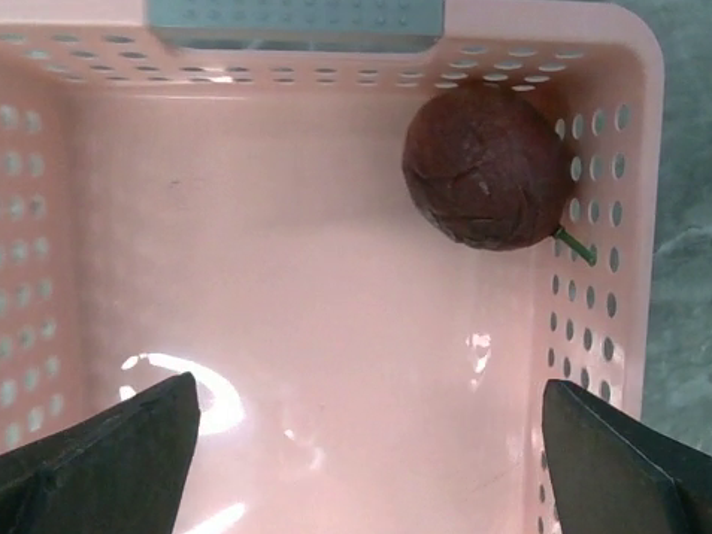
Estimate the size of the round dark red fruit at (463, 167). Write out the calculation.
Actual span ≈ 5.7 cm
Edge pixels: (403, 167), (567, 167)
Apparent span = 567 − 403 = 164 px
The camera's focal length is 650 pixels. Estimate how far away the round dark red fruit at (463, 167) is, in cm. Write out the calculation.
Depth = focal length × actual span / apparent span = 650 × 5.7 / 164 = 22.6 cm
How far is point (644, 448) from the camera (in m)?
0.10
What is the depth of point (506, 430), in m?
0.29
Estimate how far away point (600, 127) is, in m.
0.21
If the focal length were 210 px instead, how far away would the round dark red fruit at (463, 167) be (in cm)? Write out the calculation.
Depth = focal length × actual span / apparent span = 210 × 5.7 / 164 = 7.3 cm
